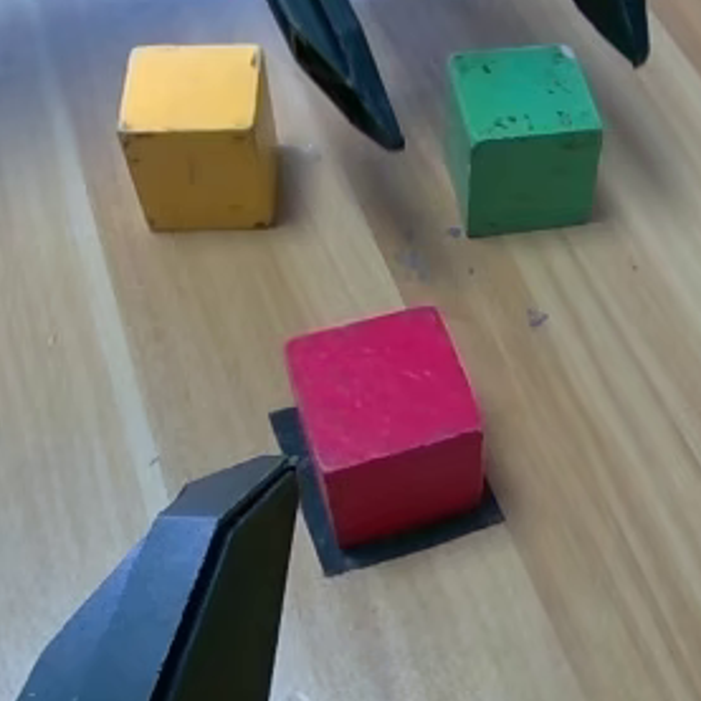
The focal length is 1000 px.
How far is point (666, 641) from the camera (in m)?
0.249
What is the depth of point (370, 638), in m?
0.247
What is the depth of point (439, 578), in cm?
25.7
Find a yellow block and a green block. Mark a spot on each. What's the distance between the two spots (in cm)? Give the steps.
Yellow block: pixel (193, 120), depth ≈ 28.2 cm
Green block: pixel (525, 120), depth ≈ 29.5 cm
Gap across the image ≈ 9.5 cm
Depth gap = 29.5 - 28.2 = 1.3 cm
Total distance = √(gap across the image² + depth gap²) = √(9.5² + 1.3²) = 9.6 cm
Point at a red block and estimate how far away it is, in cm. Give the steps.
Position in the image: (390, 411)
Edge pixels: (362, 323), (422, 524)
Size in the image = √((422 - 362)² + (524 - 323)²) = 210 px
Real size ≈ 5.4 cm
Distance from the camera = focal length · real size / size in the image = 1000 · 5.4 / 210 = 25.7 cm
